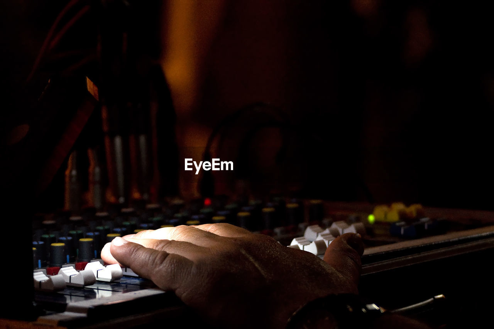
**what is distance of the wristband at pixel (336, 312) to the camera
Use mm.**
Looks like 495 millimetres.

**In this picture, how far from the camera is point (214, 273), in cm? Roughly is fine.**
50 centimetres.

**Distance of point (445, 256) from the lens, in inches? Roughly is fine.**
Approximately 27 inches.

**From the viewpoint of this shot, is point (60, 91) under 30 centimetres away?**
no

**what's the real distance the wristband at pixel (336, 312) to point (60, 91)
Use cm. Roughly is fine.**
Just about 25 centimetres.

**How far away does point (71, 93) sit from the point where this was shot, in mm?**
492 millimetres from the camera.

